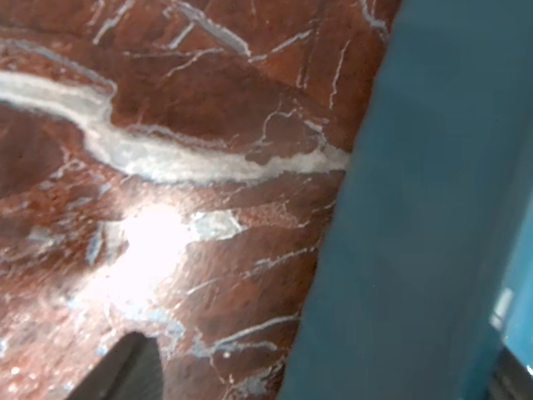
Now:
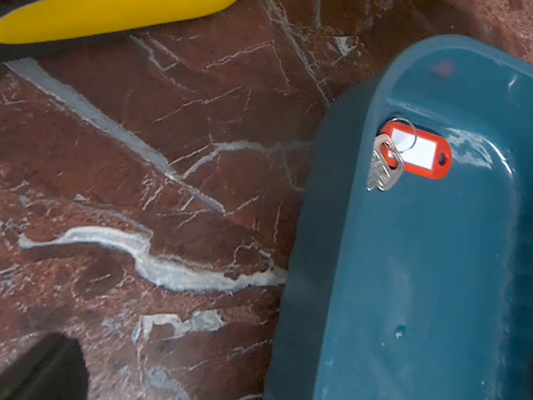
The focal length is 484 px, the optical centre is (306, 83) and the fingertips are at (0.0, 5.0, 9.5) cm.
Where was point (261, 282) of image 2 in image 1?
[304, 168]
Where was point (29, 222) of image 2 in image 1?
out of view
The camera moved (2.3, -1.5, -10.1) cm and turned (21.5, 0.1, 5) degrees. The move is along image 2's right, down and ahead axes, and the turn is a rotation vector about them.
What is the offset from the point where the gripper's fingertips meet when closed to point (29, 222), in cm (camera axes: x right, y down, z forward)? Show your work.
In image 1: out of view, so can't triangulate
Depth ≈ 17.8 cm
Right of the camera ≈ -10.2 cm
Down from the camera ≈ 4.8 cm
From the fingertips = (right, down, depth) - fingertips = (-10.2, 4.8, 17.8) - (0.0, 5.0, 9.5) = (-10.2, -0.2, 8.3) cm
Between the fingers? no
